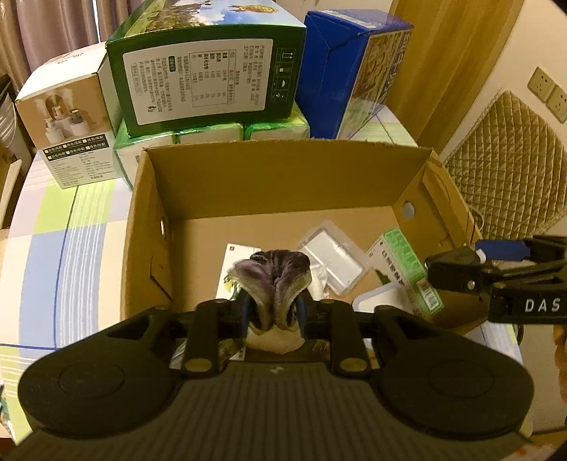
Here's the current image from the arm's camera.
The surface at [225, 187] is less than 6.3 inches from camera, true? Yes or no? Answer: No.
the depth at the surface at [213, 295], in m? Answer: Depth: 0.289 metres.
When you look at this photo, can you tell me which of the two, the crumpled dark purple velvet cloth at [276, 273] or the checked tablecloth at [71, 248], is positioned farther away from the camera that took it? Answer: The checked tablecloth, by depth.
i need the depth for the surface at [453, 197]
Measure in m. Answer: I'd say 0.256 metres.
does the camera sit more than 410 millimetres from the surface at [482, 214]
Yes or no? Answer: Yes.
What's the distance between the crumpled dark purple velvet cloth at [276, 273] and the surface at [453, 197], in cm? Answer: About 24.1 centimetres, straight-line.
